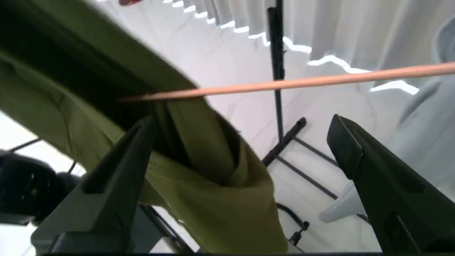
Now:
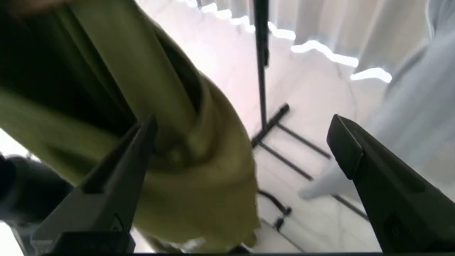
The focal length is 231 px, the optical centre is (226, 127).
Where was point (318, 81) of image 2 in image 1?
[336, 94]
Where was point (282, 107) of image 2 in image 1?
[299, 120]
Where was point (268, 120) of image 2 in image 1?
[285, 134]
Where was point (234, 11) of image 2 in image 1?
[252, 27]
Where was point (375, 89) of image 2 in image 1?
[396, 100]
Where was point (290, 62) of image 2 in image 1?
[307, 76]
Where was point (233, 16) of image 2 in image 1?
[251, 32]
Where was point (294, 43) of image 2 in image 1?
[311, 58]
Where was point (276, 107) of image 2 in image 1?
[293, 122]
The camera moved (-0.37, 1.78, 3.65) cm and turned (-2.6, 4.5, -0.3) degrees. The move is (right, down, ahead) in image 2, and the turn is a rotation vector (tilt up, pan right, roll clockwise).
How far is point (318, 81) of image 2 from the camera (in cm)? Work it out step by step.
Same point in image 1: (336, 94)
Lens distortion: small
Corrected for the turn = (336, 94) rotated by (2.6, -4.5, 0.3) degrees = (315, 85)
Disparity in y = 85 − 81 = 4 px, too small to triangulate
Depth by eye ≈ 131.0 cm
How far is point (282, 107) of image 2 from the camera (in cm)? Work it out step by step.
Same point in image 1: (299, 120)
Lens distortion: small
Corrected for the turn = (299, 120) rotated by (2.6, -4.5, 0.3) degrees = (280, 110)
Disparity in y = 110 − 107 = 3 px, too small to triangulate
Depth by eye ≈ 122.0 cm
